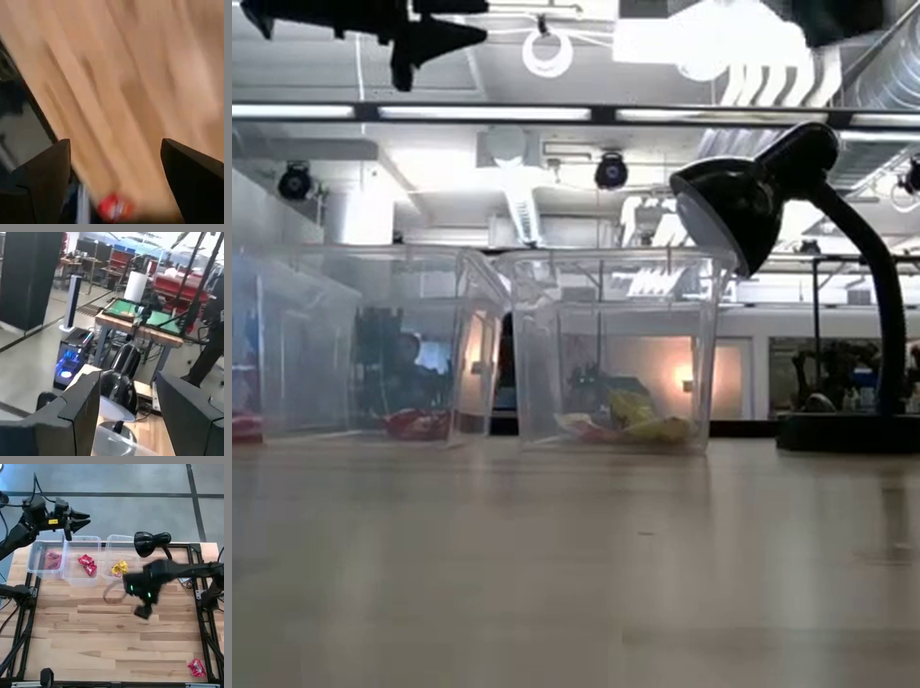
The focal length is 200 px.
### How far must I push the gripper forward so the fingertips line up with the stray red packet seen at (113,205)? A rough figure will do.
About 26 cm

